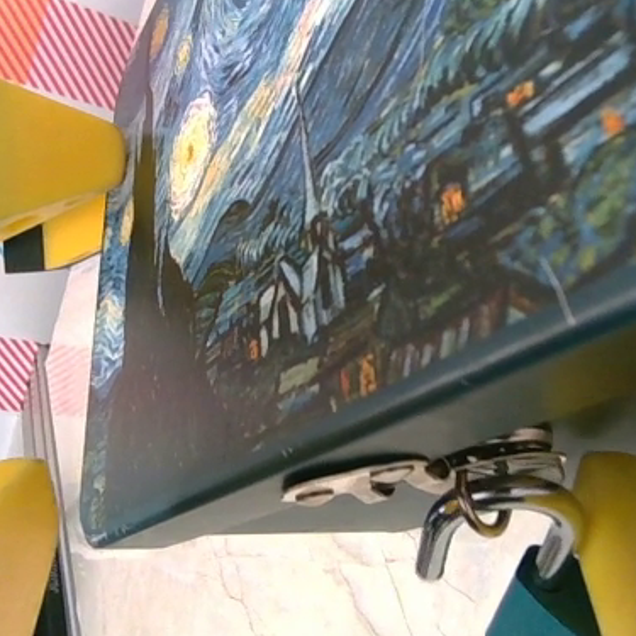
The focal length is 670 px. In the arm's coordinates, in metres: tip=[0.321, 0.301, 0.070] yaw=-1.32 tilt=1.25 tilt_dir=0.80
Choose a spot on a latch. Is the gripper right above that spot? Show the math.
Latch: at (353, 480)
Going straight down, the gripper lands at: (311, 489)
Gap right in the image ~ 0.021 m
Gap up in the image ~ -0.002 m
Image right, in the arm's axes = (cos(yaw), sin(yaw)) = (cos(-1.32), sin(-1.32)) = (0.248, -0.969)
Image up, in the arm's axes = (-sin(yaw), cos(yaw)) = (0.969, 0.248)
Move = gap right * image right + gap up * image up = 0.021 * (0.248, -0.969) + (-0.002) * (0.969, 0.248) = (0.003, -0.021) m
New position = tip + move = (0.321, 0.301) + (0.003, -0.021) = (0.324, 0.280) m
Length of the move = sqrt(0.003**2 + (-0.021)**2) = 0.021 m
Lined up (within 0.02 m)? 0.021 >= 0.02, so no
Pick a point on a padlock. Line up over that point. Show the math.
Padlock: at (535, 614)
Going straight down, the gripper lands at: (311, 489)
Gap right in the image ~ 0.011 m
Gap up in the image ~ -0.016 m
Image right, in the arm's axes = (cos(yaw), sin(yaw)) = (cos(-1.32), sin(-1.32)) = (0.248, -0.969)
Image up, in the arm's axes = (-sin(yaw), cos(yaw)) = (0.969, 0.248)
Move = gap right * image right + gap up * image up = 0.011 * (0.248, -0.969) + (-0.016) * (0.969, 0.248) = (-0.013, -0.015) m
New position = tip + move = (0.321, 0.301) + (-0.013, -0.015) = (0.308, 0.286) m
Length of the move = sqrt((-0.013)**2 + (-0.015)**2) = 0.01985 m
Lined up to begin with (within 0.02 m)? 0.01985 < 0.02, so yes
